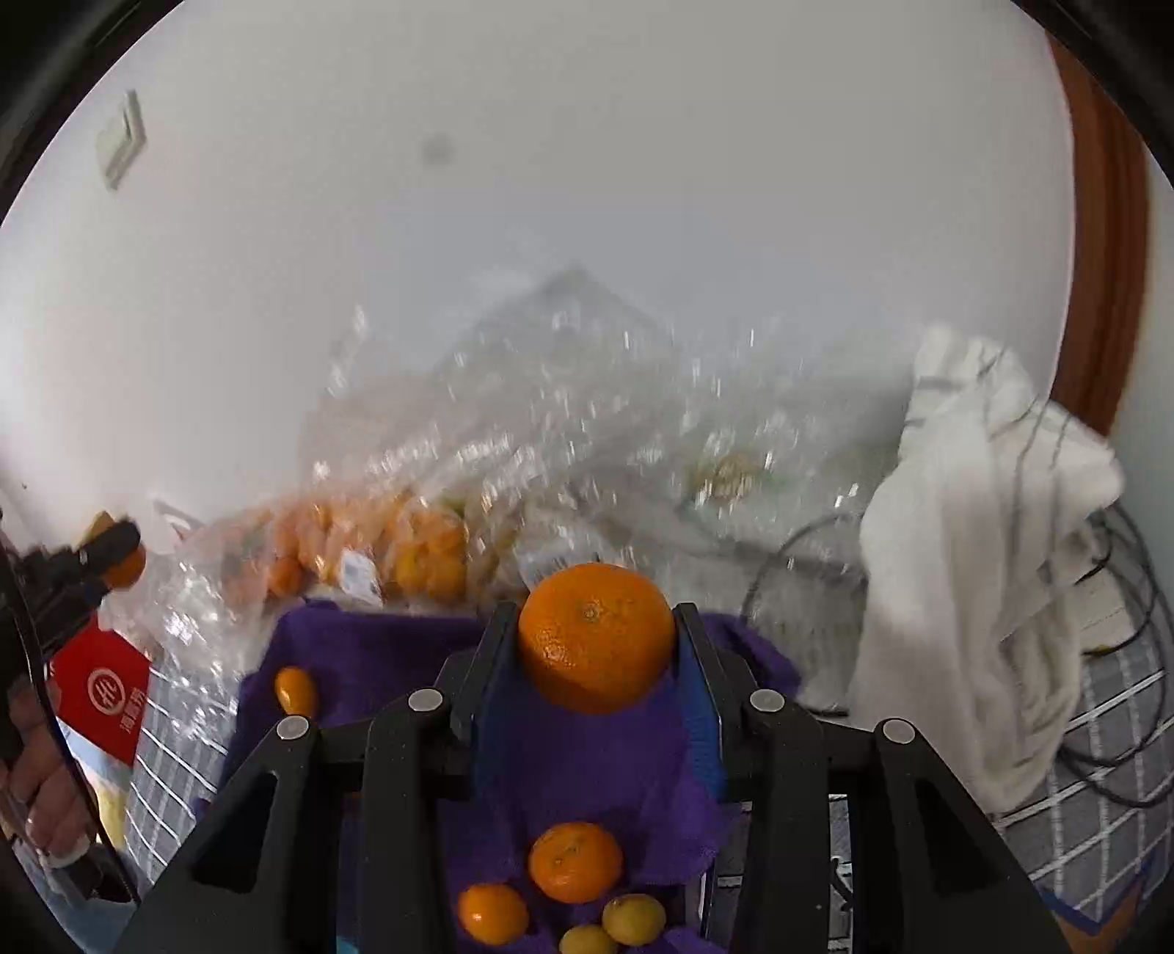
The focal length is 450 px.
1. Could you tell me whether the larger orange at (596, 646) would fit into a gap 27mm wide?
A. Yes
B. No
B.
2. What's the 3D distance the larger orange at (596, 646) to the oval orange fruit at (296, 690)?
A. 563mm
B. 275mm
B.
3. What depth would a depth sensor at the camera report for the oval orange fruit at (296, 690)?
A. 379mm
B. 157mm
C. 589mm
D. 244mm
D.
